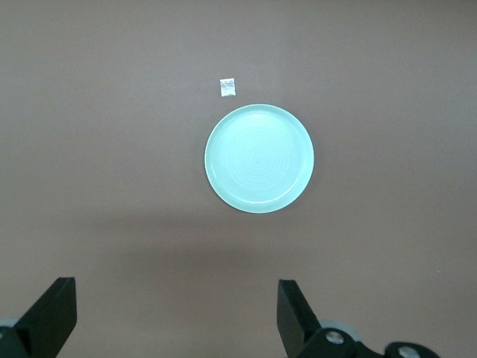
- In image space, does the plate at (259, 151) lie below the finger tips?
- No
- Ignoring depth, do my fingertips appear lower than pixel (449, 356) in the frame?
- No
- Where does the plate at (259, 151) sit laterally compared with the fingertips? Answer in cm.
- 11.2 centimetres right
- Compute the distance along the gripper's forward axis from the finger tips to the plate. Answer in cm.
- Approximately 42.9 centimetres
